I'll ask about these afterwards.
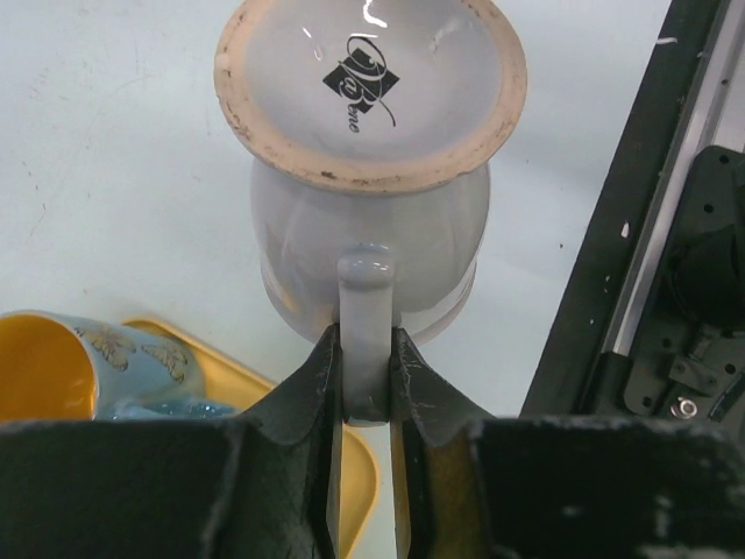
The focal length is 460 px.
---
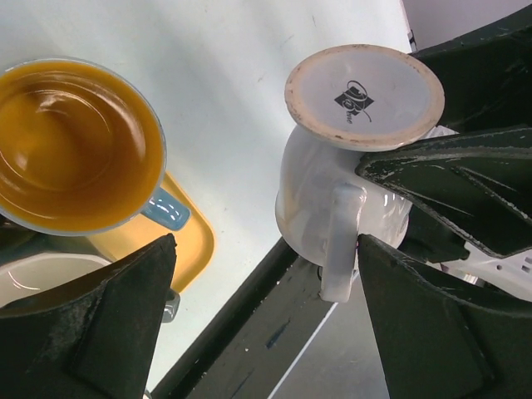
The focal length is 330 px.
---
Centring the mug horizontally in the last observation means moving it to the right.
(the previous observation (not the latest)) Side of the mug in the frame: left.
